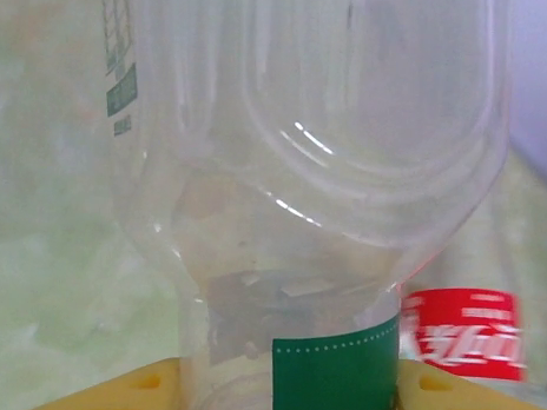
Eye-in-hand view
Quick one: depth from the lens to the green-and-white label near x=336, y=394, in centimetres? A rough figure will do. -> Roughly 7 cm
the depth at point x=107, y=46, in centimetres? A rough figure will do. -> Roughly 23 cm
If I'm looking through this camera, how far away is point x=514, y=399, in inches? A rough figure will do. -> Roughly 3 in
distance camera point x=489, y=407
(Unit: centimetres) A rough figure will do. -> Roughly 7 cm
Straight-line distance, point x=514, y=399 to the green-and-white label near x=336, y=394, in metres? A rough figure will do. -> Roughly 0.03 m
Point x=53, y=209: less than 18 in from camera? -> Yes
